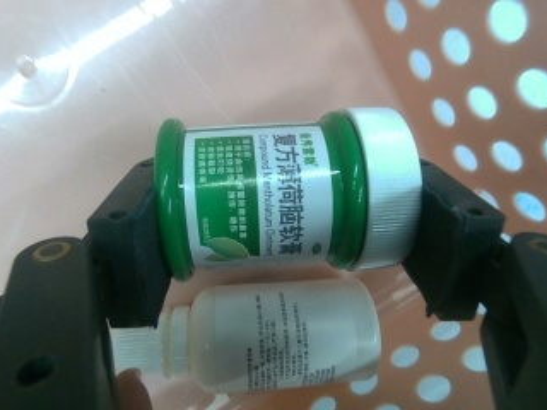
Roughly how far is the spot at pixel (520,199) from the spot at pixel (438,187) in the actual scene? (Unit: centimetres)
~3.7 centimetres

Is the spot at pixel (520,199) more than 4 centimetres from where the picture was taken? Answer yes or no.
Yes

Which object has the greater depth, the spot at pixel (288,221) or the spot at pixel (108,94)?
The spot at pixel (108,94)

From the camera's viewpoint, is the spot at pixel (469,310) closer in than the spot at pixel (281,318)? Answer yes or no.
Yes

Please compare the spot at pixel (438,187) and the spot at pixel (194,357) and say which is nearer to the camera.
The spot at pixel (438,187)

Can you estimate how far the spot at pixel (469,310) is from the spot at pixel (281,318)? (Unit: centimetres)
~4.7 centimetres

